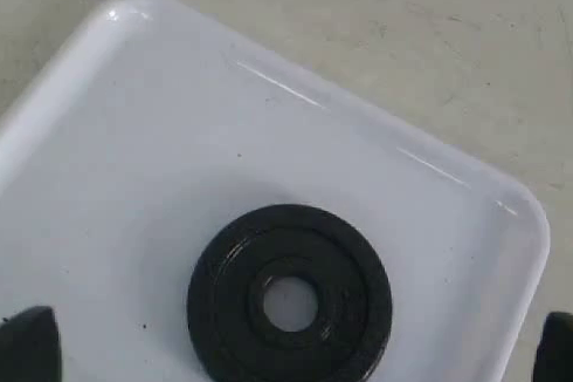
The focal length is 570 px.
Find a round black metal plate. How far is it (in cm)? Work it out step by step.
Location: (282, 372)
Endpoints: (187, 309), (391, 309)
Size in pixels = 391 - 187 = 204 px
Actual size ≈ 9.2 cm
Distance from the camera = focal length · actual size / size in pixels = 570 · 9.2 / 204 = 25.7 cm
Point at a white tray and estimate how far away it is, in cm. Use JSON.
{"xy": [163, 125], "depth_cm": 29.9}
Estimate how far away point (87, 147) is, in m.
0.290
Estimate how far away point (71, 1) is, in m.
0.319
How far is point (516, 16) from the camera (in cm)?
34.9
